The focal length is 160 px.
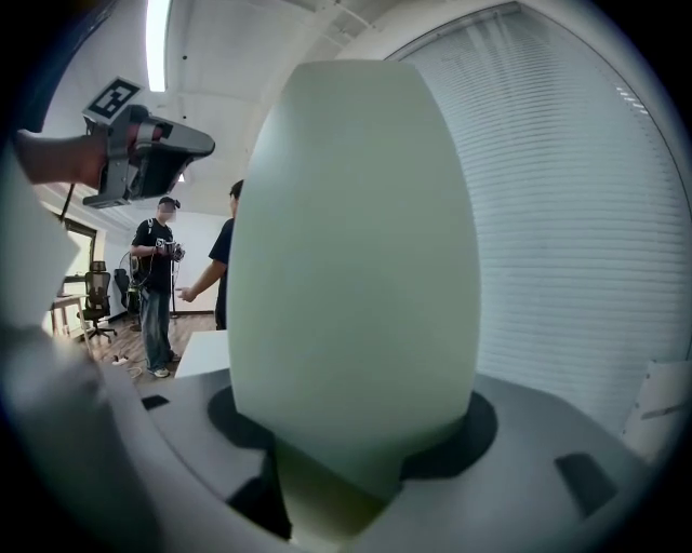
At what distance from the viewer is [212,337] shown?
1.698 feet

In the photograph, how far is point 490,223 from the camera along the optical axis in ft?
1.109

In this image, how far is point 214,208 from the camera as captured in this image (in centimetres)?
359.5

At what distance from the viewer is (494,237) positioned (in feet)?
1.084

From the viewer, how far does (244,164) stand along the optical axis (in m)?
2.991

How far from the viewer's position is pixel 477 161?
350 millimetres

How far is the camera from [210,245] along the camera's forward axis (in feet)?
11.246

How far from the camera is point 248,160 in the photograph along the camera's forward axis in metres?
2.887
